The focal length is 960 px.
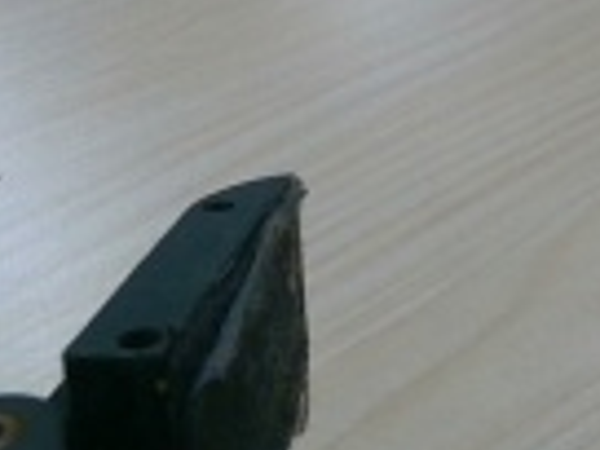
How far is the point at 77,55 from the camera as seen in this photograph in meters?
0.34

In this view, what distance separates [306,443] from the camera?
19.1 cm

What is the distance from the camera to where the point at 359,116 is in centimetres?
27.9

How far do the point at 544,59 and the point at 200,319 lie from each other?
23.2 cm

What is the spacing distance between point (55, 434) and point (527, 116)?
21.3 centimetres

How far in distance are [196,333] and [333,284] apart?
0.15 m

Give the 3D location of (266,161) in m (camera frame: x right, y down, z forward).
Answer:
(-0.008, -0.018, 0.270)

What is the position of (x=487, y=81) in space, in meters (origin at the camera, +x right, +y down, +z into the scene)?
(0.056, -0.043, 0.282)

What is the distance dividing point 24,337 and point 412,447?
0.10 m

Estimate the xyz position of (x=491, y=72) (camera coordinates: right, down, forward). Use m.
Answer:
(0.058, -0.046, 0.285)

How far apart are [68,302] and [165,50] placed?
0.12 meters

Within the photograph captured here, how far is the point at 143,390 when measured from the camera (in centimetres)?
7.1

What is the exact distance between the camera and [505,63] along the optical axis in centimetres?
28.8

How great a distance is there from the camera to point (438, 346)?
203 millimetres

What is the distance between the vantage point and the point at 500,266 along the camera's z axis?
218mm

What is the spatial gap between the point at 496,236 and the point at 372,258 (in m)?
0.03

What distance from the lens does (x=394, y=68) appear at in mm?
298

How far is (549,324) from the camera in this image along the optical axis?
20.1cm
